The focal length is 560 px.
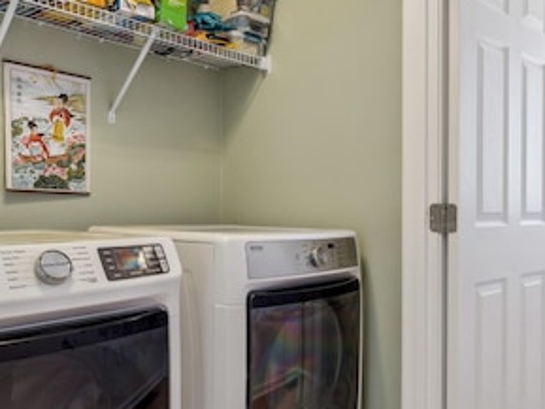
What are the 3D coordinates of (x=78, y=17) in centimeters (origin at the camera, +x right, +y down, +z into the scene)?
(-59, -57, 177)

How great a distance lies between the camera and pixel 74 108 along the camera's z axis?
80.5 inches

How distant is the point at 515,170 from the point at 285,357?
99 centimetres

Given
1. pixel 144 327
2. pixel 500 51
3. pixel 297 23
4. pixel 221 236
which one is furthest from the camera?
pixel 297 23

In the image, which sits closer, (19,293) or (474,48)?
(19,293)

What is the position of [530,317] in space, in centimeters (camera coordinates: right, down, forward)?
(93, 40, 197)

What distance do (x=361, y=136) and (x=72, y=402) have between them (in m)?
1.32

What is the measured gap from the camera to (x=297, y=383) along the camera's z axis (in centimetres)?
168

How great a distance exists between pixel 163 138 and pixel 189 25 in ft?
1.52

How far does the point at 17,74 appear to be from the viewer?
1900 millimetres

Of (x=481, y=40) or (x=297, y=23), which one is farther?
(x=297, y=23)

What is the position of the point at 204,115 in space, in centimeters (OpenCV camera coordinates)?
(-29, -39, 249)

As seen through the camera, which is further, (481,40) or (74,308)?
(481,40)

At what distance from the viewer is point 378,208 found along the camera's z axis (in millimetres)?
1992

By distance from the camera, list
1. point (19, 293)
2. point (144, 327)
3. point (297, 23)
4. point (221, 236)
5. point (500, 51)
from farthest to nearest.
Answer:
1. point (297, 23)
2. point (500, 51)
3. point (221, 236)
4. point (144, 327)
5. point (19, 293)

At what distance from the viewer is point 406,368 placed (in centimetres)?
177

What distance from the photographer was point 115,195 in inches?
86.0

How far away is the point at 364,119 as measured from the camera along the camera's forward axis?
204 centimetres

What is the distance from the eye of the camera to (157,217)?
2321mm

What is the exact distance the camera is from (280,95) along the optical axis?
2318 millimetres

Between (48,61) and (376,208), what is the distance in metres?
1.25

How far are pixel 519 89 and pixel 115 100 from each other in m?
1.45

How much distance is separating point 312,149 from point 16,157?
1043 mm
